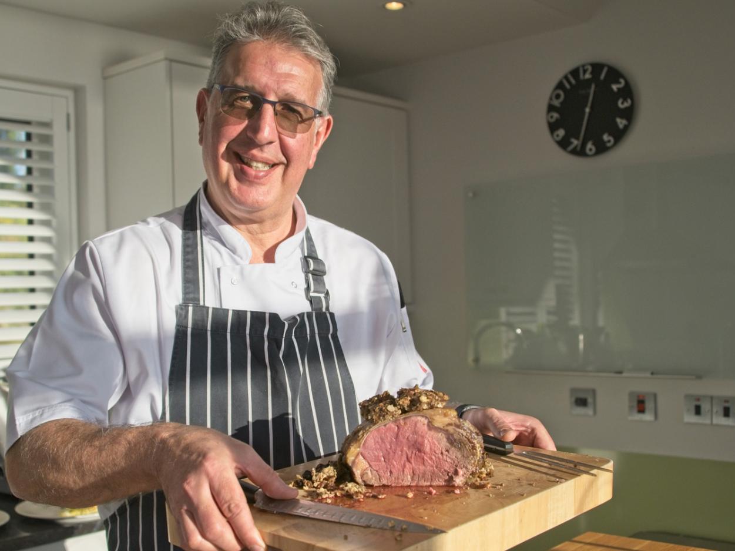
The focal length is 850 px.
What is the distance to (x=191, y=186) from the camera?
3.11 metres

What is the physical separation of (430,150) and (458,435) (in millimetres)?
2814

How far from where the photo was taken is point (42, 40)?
3112 millimetres

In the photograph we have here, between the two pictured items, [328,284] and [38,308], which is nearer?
[328,284]

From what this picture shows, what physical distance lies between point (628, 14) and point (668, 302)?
1.12 metres

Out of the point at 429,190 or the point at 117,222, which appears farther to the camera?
the point at 429,190

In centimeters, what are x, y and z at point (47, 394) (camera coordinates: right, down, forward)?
(-49, 18, 128)

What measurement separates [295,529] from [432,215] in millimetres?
3019

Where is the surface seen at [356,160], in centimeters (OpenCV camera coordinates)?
(-5, -52, 382)

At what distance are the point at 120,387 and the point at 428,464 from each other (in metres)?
0.53

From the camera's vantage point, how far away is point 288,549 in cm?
103

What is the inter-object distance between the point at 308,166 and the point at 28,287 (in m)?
1.89

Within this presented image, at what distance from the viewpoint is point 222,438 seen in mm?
1064

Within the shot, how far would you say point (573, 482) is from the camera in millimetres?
1293

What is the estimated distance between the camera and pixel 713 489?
3128 mm

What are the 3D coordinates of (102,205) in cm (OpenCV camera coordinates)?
(-104, -27, 329)

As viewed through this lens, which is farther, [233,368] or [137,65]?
[137,65]

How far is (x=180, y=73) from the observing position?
306 centimetres

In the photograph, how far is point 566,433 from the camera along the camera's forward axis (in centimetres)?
354

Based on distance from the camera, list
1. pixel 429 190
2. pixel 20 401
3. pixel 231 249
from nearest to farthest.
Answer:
pixel 20 401
pixel 231 249
pixel 429 190

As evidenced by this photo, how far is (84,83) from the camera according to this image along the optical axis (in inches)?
127

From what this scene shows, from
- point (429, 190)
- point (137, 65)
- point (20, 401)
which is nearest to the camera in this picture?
point (20, 401)

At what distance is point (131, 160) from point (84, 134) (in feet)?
0.78
